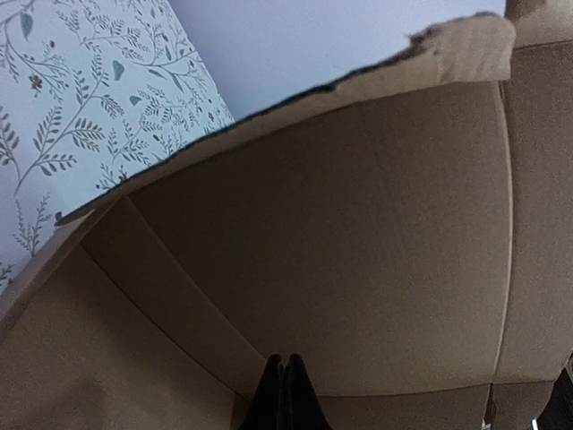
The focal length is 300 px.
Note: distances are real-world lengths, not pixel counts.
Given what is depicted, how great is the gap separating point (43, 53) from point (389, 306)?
30.8cm

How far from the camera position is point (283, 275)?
0.149m

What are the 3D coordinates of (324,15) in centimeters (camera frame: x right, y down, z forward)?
(8.0, -38.1, 51.2)

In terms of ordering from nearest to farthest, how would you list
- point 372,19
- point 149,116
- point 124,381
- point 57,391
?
point 57,391 < point 124,381 < point 149,116 < point 372,19

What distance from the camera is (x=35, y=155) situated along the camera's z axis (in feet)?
0.507

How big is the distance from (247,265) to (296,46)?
0.532 m

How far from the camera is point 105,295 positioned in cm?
18.0

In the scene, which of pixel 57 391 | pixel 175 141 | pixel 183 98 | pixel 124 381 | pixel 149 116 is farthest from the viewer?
pixel 183 98

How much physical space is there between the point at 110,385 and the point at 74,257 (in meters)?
0.086

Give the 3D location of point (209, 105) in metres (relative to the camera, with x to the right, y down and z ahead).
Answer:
(-0.124, -0.174, 0.476)

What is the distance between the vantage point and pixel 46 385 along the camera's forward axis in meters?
0.111

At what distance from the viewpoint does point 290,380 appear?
7.8cm

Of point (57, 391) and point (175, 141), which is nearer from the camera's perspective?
point (57, 391)

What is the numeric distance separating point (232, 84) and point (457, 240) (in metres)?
0.574

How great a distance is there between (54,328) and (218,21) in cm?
59.5

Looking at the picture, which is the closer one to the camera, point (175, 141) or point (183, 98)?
point (175, 141)

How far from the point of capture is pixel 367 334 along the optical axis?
0.167m

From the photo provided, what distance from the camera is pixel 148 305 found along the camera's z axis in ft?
0.641

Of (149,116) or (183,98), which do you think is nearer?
(149,116)

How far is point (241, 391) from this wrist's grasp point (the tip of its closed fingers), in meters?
0.211

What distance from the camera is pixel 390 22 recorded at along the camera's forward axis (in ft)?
1.668

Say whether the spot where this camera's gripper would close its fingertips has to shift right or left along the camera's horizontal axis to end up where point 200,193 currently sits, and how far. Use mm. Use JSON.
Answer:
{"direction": "left", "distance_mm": 36}

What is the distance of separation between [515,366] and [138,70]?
0.474 m

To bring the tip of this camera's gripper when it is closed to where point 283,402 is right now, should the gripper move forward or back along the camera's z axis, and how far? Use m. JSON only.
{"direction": "back", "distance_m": 0.025}

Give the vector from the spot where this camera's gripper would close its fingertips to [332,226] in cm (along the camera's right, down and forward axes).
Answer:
(2.0, -4.6, 3.2)

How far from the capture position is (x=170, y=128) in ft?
1.111

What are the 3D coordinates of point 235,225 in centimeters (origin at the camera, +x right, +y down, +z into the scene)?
(-2.2, 0.7, 13.5)
